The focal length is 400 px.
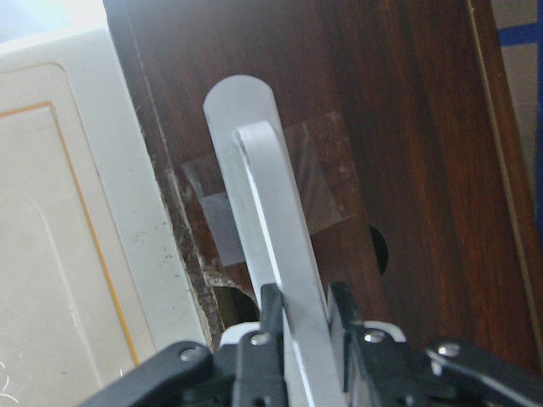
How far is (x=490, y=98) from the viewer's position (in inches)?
8.90

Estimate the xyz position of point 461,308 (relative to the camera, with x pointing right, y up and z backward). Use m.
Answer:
(0.108, -0.063, -0.234)

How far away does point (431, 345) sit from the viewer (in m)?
0.11

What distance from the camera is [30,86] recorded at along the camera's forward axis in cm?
20.1

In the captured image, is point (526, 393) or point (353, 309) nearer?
point (526, 393)

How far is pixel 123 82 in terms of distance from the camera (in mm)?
207

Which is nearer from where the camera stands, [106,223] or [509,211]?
[106,223]

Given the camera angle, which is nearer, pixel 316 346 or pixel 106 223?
pixel 316 346

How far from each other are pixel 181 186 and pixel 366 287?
116mm

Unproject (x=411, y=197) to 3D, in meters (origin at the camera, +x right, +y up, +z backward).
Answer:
(0.075, 0.003, -0.225)

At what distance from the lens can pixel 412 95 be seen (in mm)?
221

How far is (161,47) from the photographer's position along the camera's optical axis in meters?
0.20

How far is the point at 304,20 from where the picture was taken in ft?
0.69

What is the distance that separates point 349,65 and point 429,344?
0.514ft

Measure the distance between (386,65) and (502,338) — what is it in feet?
0.58

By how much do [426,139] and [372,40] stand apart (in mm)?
62

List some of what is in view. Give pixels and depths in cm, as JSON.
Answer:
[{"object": "white handle", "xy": [255, 170], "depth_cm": 14.6}]

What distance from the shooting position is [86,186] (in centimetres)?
20.9
